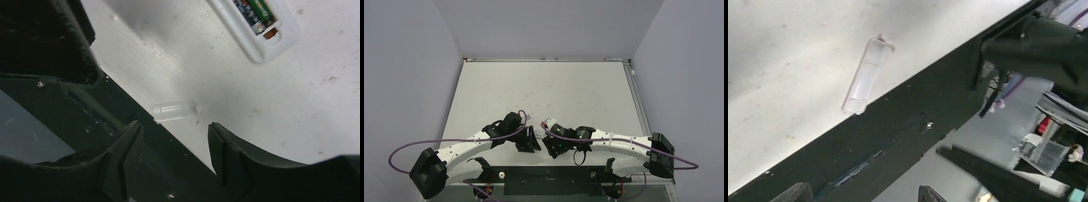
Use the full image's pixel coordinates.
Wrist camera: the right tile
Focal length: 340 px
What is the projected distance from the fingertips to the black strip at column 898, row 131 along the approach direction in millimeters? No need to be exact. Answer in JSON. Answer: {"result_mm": 142}
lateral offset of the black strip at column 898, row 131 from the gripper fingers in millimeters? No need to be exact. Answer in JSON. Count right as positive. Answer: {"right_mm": 25}
